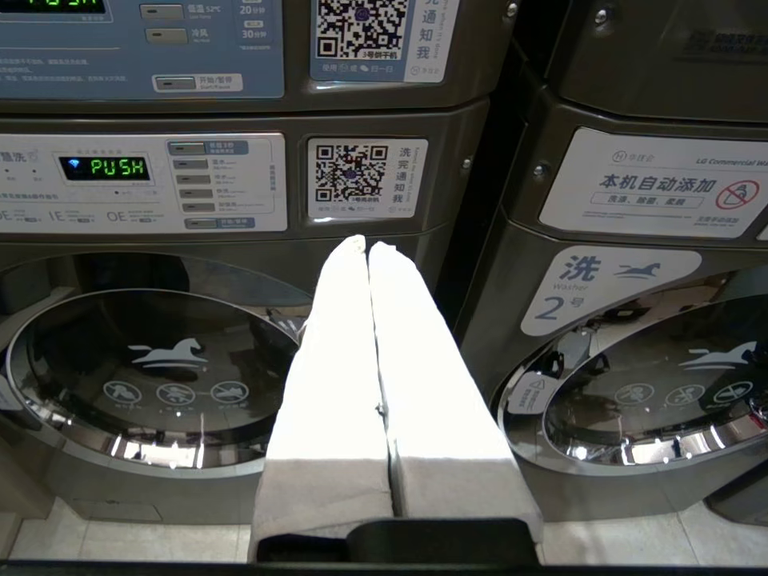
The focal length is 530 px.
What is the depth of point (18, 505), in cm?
109.6
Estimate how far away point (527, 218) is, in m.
0.521
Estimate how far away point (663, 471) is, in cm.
94.7
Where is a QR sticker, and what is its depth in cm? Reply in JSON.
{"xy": [359, 25], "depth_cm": 36.4}
